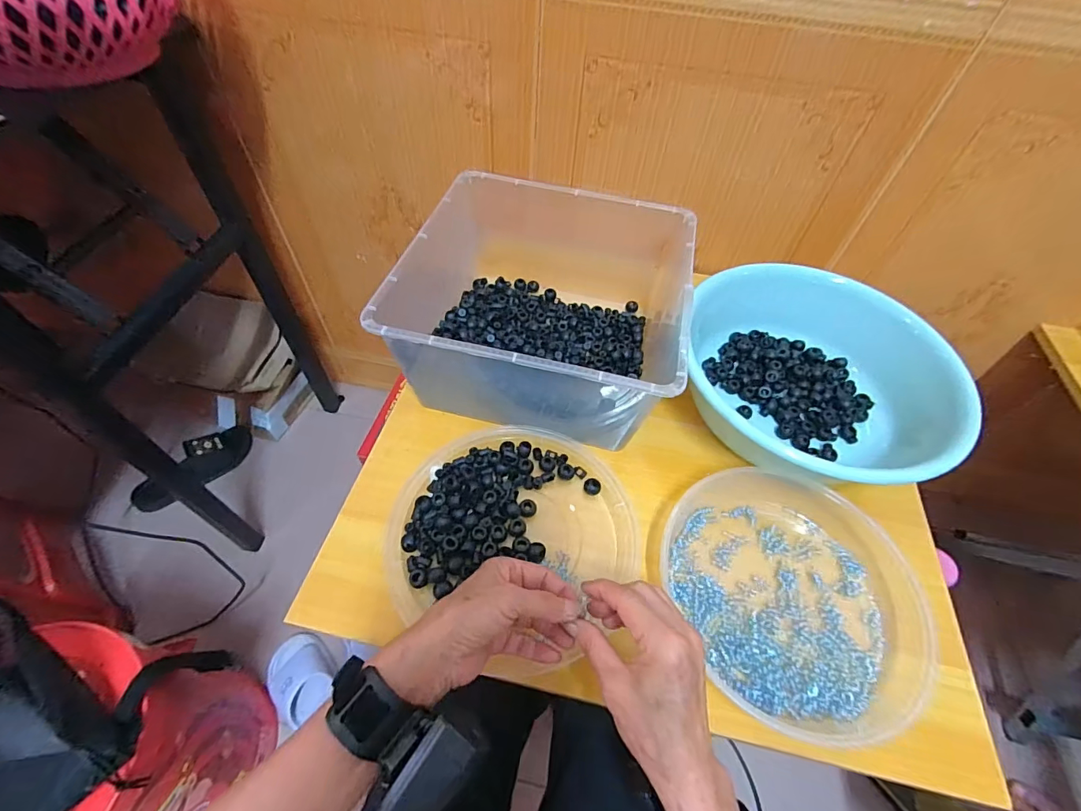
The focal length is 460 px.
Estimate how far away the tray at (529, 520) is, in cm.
45.2
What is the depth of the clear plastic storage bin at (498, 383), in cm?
55.2
